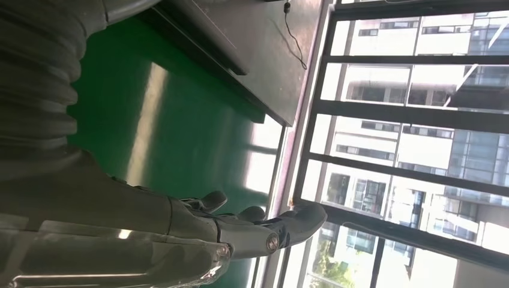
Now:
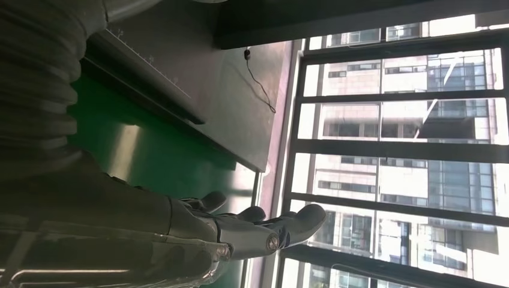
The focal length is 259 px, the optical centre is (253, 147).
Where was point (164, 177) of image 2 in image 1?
[205, 124]
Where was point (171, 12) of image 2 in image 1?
out of view
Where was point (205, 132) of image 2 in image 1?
[244, 83]
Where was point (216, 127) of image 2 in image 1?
[253, 80]
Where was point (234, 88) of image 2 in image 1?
[271, 42]
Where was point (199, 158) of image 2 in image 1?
[234, 109]
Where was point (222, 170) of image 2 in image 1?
[251, 124]
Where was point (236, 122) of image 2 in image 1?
[271, 76]
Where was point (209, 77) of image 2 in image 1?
[252, 29]
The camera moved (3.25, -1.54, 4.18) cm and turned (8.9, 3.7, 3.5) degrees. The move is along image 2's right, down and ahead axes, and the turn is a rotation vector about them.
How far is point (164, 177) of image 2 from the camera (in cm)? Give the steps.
Same point in image 1: (205, 124)
Lens distortion: small
Corrected for the turn = (205, 124) rotated by (-8.9, -3.7, -3.5) degrees = (187, 168)
Shift in x = 187 - 164 = 23 px
Pixels from centre = 187 - 253 = -66 px
Depth = (focal length * move right - pixels from centre * move ahead) / shift = (259 * 3.25 - (-66) * 4.18) / 23 = (841.75 - (-275.88)) / 23 = 1117.63 / 23 = 48.6 cm
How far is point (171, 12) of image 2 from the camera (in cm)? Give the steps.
Same point in image 1: out of view, so can't triangulate
Depth ~ 36.2 cm
